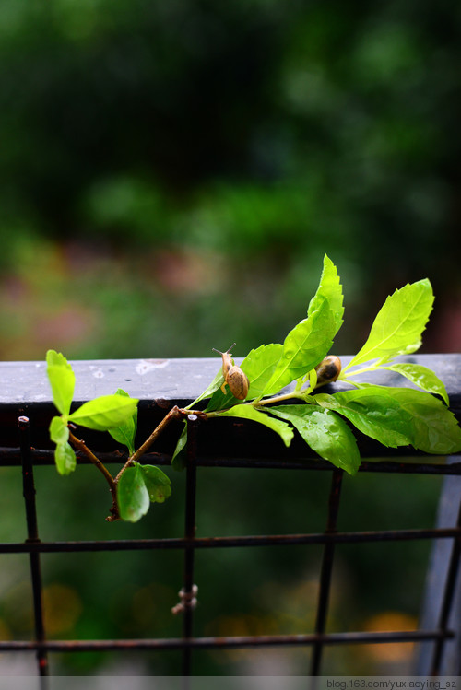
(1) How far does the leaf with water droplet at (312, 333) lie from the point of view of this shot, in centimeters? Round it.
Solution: 28 cm
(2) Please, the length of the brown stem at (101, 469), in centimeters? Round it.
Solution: 3 cm
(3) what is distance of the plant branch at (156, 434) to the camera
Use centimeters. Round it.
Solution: 29 cm
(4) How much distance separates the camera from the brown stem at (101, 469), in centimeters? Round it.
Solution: 28 cm
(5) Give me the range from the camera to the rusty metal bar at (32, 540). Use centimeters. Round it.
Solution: 32 cm
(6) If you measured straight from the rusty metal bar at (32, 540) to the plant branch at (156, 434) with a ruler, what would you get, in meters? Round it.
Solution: 0.07 m
